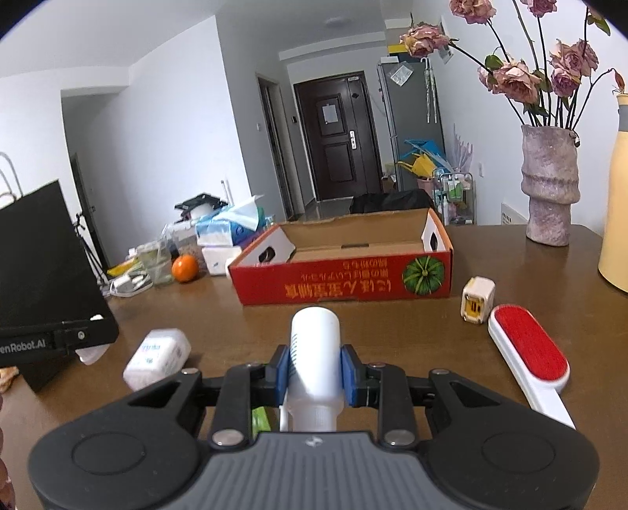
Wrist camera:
Camera distance of the surface at (112, 100)? 8.2ft
What's the depth of the surface at (156, 173) in this frame? 9.5ft
Kindly provide the distance between the surface at (112, 100) and the surface at (511, 133). 13.7ft
Does the camera see the surface at (542, 265) from a shorter distance than the surface at (511, 133)? (yes/no) yes
